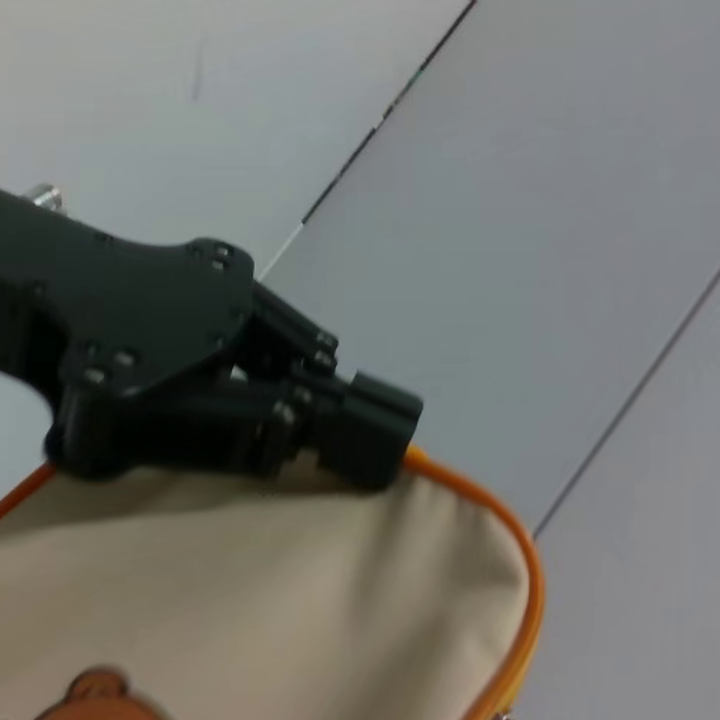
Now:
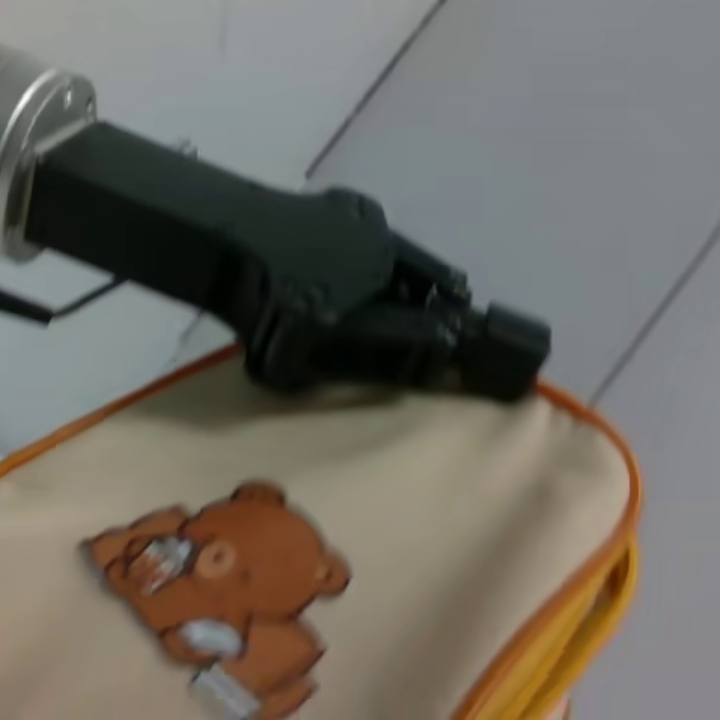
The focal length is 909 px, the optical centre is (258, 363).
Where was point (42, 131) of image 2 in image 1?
out of view
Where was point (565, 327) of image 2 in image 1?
[548, 397]
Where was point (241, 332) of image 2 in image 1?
[55, 410]
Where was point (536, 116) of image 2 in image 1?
[519, 178]
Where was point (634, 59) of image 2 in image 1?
[619, 118]
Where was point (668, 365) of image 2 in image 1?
[656, 438]
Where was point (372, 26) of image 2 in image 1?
[355, 91]
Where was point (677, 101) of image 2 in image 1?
[662, 160]
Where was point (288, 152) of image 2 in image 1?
[271, 218]
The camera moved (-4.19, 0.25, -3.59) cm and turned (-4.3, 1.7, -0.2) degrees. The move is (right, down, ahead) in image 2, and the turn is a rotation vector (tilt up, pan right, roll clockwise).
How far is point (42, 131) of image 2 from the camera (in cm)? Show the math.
In image 1: out of view, so can't triangulate
Estimated depth ≈ 22.9 cm
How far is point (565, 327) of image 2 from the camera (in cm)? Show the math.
In image 1: (548, 397)
Lens distortion: small
Without the rotation = (548, 397) rotated by (4.3, -1.7, 0.2) degrees = (519, 330)
Shift in x = 519 - 565 = -46 px
Pixels from centre = 519 - 258 = 261 px
Depth = (focal length × move right - pixels from centre × move ahead) / shift = (909 × (-4.19) - 261 × (-3.59)) / (-46) = (-3808.71 - (-936.99)) / (-46) = -2871.72 / (-46) = 62.4 cm
